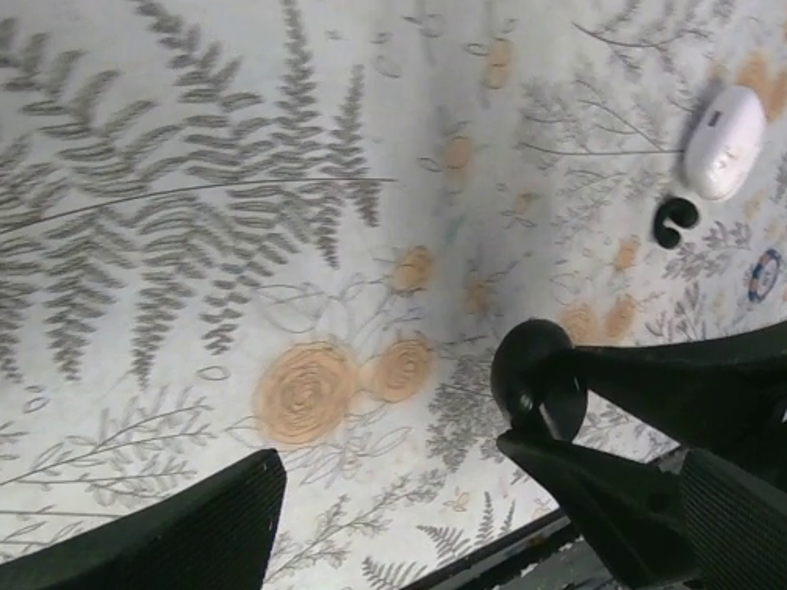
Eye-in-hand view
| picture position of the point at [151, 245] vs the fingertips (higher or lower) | higher |
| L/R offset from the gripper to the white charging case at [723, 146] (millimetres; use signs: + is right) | +113 |
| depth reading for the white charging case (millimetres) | 325 |
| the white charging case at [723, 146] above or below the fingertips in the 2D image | above |
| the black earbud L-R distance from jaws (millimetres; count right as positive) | +97 |
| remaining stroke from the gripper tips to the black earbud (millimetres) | 204 |
